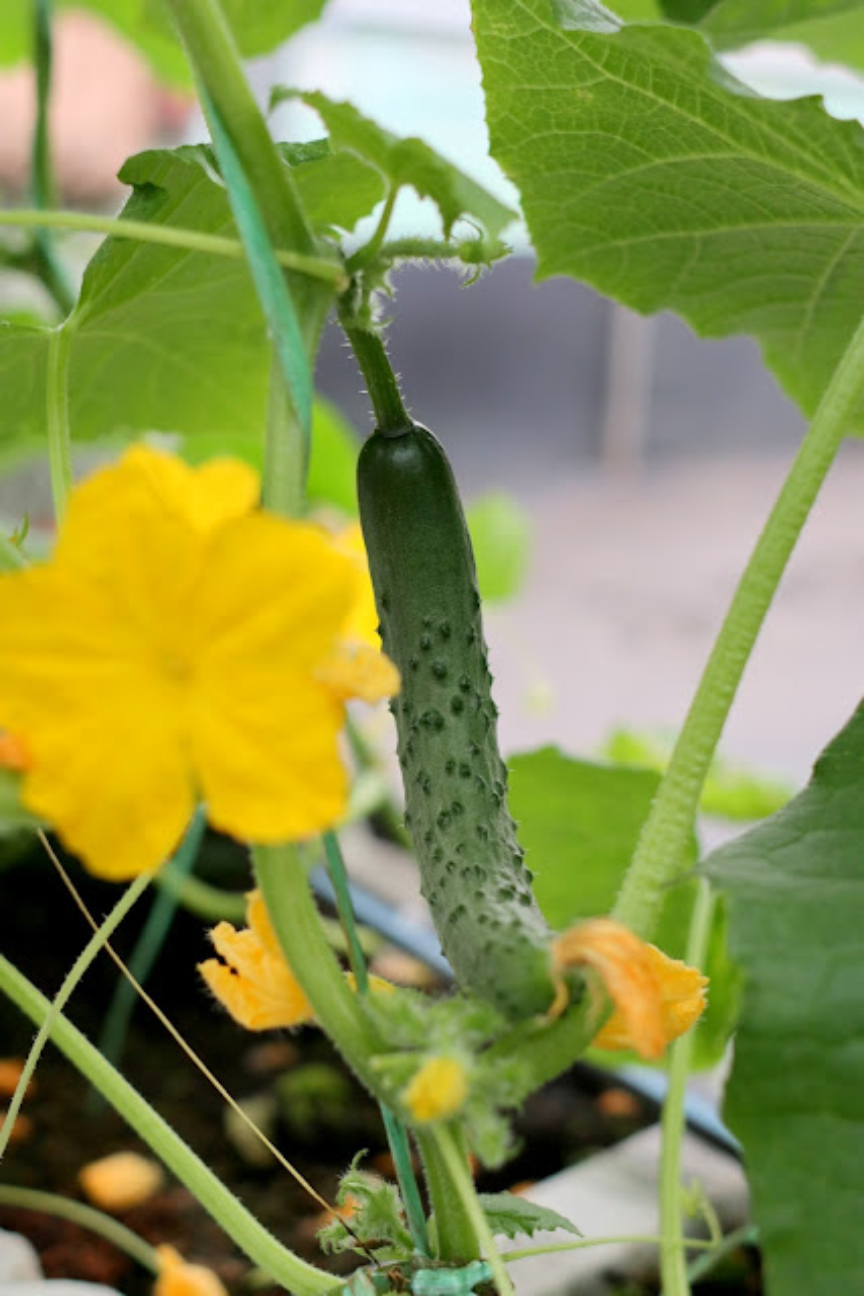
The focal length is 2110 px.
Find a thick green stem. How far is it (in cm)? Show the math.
Position in the image: (314, 958)
Edges: (264, 847), (377, 1094)
Size in the image = √((377 − 264)² + (1094 − 847)²) = 272 px
Physical size ≈ 5.1 cm
Depth = focal length × physical size / size in the image = 2110 × 5.1 / 272 = 39.6 cm
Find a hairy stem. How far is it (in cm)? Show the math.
Position in the image: (59, 420)
Edges: (57, 329), (59, 523)
Size in the image = √((59 − 57)² + (523 − 329)²) = 194 px
Physical size ≈ 4.4 cm
Depth = focal length × physical size / size in the image = 2110 × 4.4 / 194 = 47.9 cm
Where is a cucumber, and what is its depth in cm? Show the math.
Position in the image: (448, 723)
Edges: (391, 432), (512, 1019)
Size in the image = √((512 − 391)² + (1019 − 432)²) = 599 px
Physical size ≈ 12.7 cm
Depth = focal length × physical size / size in the image = 2110 × 12.7 / 599 = 44.7 cm
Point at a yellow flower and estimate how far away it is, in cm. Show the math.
Position in the image: (262, 975)
Edges: (211, 938), (391, 993)
Size in the image = √((391 − 211)² + (993 − 938)²) = 188 px
Physical size ≈ 3.8 cm
Depth = focal length × physical size / size in the image = 2110 × 3.8 / 188 = 42.6 cm
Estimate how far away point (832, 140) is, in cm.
49.5
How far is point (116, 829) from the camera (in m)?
0.35
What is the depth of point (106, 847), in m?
0.35
